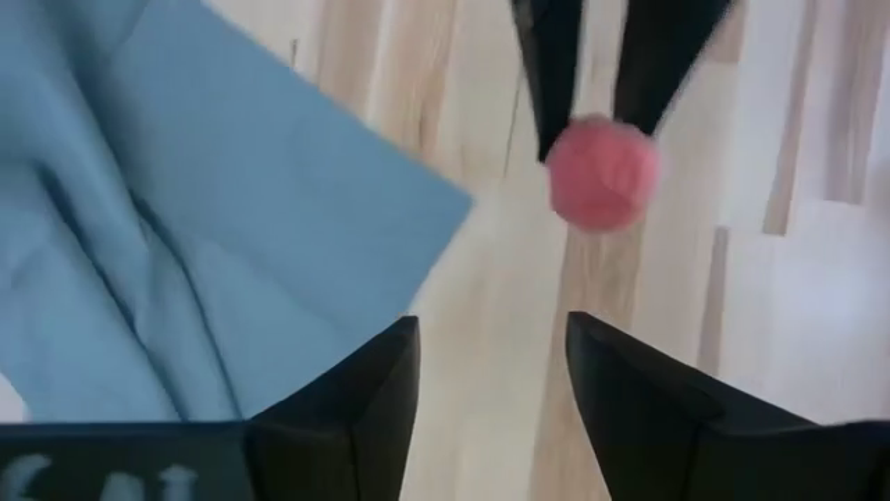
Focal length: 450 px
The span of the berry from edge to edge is 2.6 centimeters.
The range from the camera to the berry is 10.5 centimeters.
